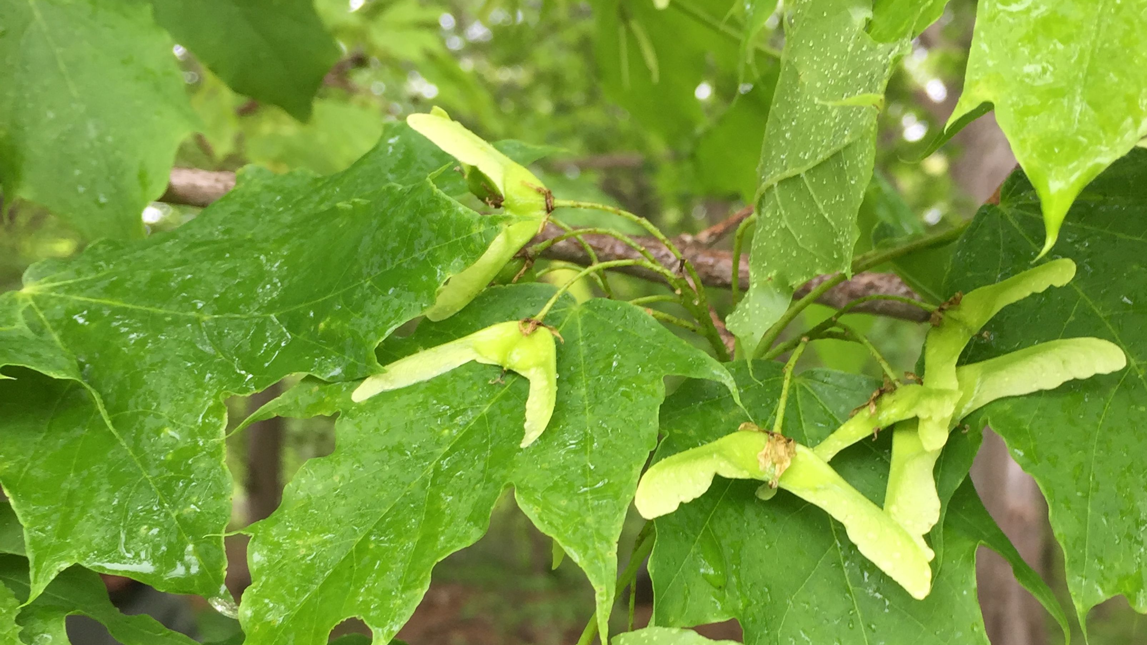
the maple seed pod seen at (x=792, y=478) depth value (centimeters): 30
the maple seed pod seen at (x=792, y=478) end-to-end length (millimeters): 56
